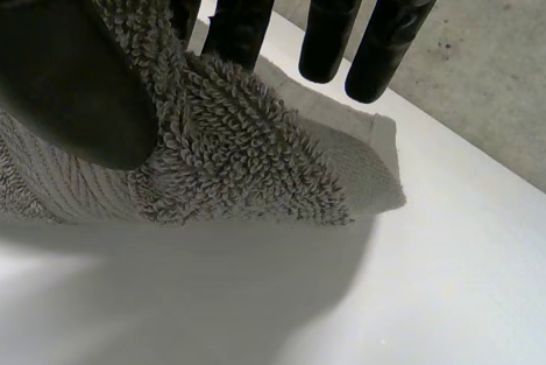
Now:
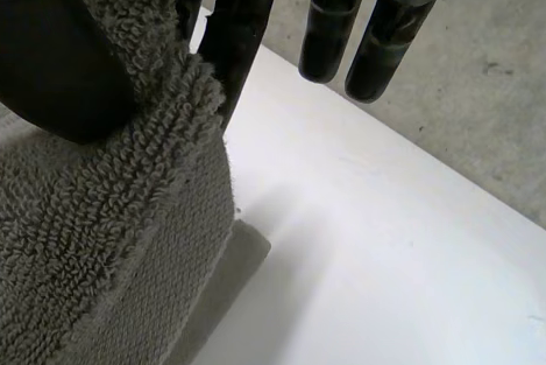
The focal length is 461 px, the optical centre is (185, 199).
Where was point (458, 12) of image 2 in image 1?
out of view
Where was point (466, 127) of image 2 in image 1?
out of view
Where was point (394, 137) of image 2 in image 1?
[524, 185]
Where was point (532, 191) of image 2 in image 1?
out of view
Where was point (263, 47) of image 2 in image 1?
[390, 90]
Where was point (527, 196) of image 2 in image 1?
out of view
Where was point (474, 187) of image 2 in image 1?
out of view
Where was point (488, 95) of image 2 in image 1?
out of view
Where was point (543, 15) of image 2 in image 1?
out of view
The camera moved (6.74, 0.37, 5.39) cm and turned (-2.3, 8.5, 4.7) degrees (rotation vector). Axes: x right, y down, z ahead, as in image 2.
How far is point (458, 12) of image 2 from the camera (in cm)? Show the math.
Same point in image 1: out of view, so can't triangulate
Depth by eye: about 46.9 cm
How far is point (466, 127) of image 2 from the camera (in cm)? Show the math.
Same point in image 1: out of view, so can't triangulate
Depth by eye: about 49.8 cm
